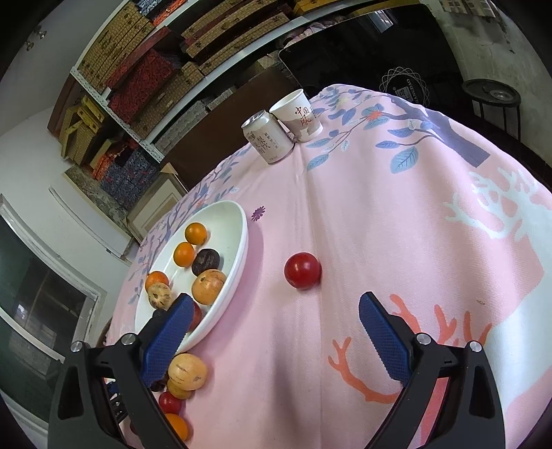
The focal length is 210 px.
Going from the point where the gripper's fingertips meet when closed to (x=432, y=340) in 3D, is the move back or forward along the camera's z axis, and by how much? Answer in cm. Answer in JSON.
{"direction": "back", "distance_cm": 6.9}

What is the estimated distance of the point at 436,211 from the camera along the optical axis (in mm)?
130

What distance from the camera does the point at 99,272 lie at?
1.070 metres

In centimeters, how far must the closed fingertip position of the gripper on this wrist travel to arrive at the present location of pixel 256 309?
8.1

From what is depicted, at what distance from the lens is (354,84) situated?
77.9cm

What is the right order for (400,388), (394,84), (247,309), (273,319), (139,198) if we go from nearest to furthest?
1. (400,388)
2. (273,319)
3. (247,309)
4. (394,84)
5. (139,198)

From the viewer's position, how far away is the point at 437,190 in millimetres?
137

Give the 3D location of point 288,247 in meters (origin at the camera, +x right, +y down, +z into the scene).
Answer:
(0.011, 0.012, 0.222)

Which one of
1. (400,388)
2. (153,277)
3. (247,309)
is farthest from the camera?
(153,277)

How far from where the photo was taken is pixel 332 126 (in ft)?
1.062

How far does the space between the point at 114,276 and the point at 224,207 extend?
55.20 inches

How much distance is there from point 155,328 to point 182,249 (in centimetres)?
25.6

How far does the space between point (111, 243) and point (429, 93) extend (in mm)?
2256

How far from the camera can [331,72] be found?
29.41 inches

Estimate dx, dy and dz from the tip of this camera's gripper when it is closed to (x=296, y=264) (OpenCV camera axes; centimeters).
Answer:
(1.4, -1.4, 3.9)

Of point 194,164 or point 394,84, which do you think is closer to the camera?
point 394,84

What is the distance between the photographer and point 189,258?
31.1 centimetres

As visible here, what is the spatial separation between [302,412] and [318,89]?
1.083 meters

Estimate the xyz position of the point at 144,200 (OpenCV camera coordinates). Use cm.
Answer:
(-90.0, -24.1, 122.7)

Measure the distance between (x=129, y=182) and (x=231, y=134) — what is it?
0.891m

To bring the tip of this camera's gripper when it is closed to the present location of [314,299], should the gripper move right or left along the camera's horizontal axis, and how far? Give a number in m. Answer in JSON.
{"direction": "right", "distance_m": 0.028}

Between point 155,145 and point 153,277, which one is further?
point 155,145

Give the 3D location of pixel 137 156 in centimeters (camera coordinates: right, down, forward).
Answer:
(-95.7, -54.1, 114.7)

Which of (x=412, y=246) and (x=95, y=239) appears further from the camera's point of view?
(x=95, y=239)

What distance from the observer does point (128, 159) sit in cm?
115.0

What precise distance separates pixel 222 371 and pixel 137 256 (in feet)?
2.144

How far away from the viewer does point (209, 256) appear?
10.14 inches
